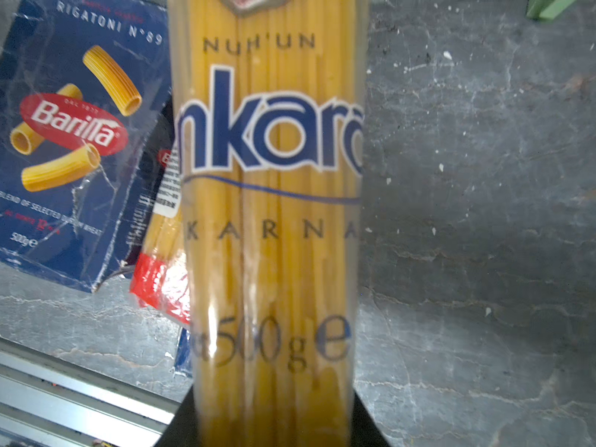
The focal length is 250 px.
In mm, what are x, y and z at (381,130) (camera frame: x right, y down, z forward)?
(79, -84, 250)

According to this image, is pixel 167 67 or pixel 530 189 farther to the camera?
pixel 530 189

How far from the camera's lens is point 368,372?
230 mm

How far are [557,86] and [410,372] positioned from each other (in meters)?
0.287

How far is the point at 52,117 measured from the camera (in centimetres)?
17.3

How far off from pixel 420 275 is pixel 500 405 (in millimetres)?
121

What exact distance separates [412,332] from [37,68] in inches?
14.54

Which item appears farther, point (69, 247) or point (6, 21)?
point (6, 21)

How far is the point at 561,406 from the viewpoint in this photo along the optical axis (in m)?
0.236

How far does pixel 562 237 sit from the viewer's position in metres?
0.249

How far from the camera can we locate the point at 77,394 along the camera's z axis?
0.214 m

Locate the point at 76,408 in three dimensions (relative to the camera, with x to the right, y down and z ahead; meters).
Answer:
(-0.202, 0.159, 0.211)

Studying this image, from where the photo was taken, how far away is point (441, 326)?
0.776 feet

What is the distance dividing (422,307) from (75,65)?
34.3 cm

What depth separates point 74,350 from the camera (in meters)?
0.217

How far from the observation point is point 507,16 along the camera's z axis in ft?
0.872

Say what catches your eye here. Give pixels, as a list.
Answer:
- blue-topped spaghetti pack (273, 194)
